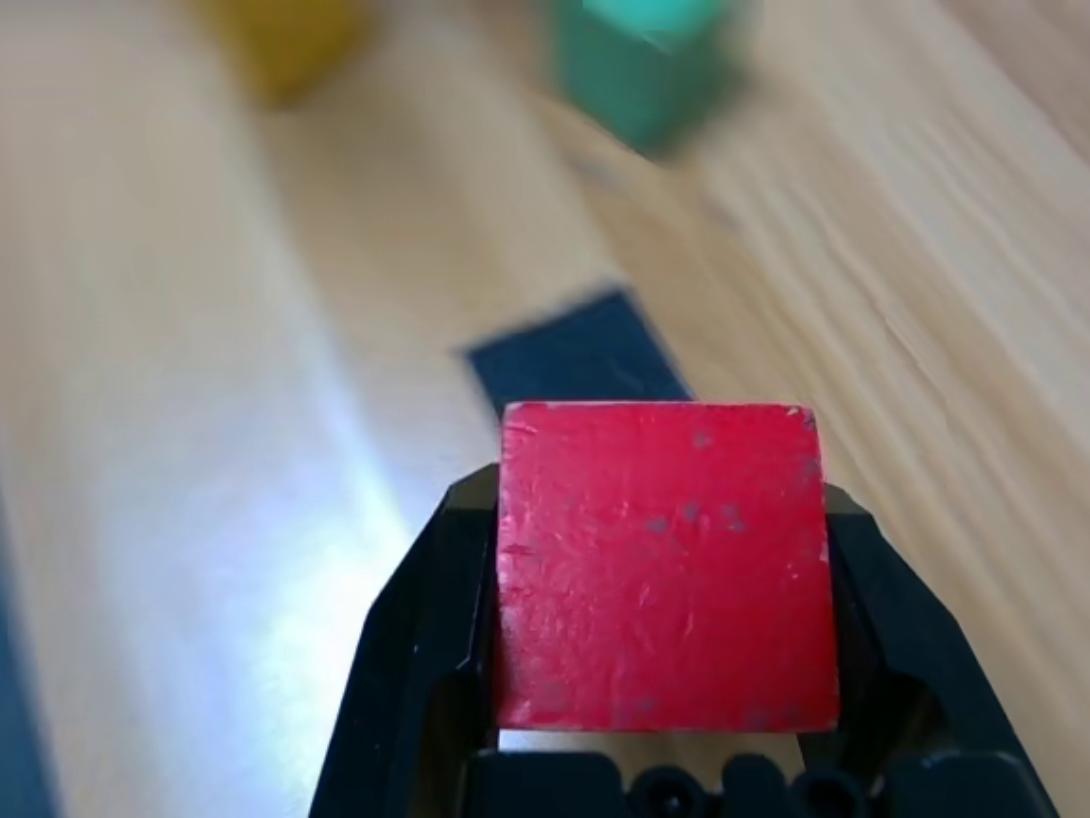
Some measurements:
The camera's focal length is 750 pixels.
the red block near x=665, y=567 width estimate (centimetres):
4.3
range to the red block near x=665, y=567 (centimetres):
9.7
